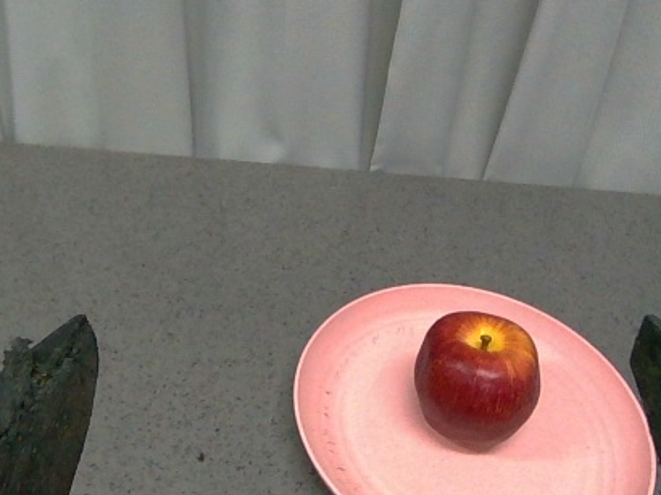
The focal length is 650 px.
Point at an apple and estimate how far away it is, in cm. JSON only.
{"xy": [478, 363], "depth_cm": 37.9}
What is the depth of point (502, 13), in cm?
62.6
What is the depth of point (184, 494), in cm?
38.1
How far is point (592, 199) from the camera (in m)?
0.701
